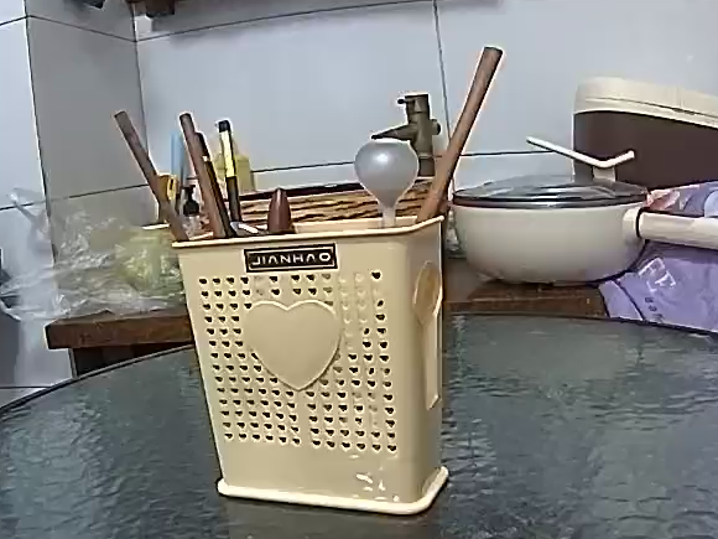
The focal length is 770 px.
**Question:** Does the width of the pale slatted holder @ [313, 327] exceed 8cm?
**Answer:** yes

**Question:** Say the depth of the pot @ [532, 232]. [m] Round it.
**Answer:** 0.91m

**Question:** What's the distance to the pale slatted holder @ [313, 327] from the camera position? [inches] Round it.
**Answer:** 16in

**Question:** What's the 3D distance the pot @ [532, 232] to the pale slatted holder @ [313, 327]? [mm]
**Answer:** 618mm

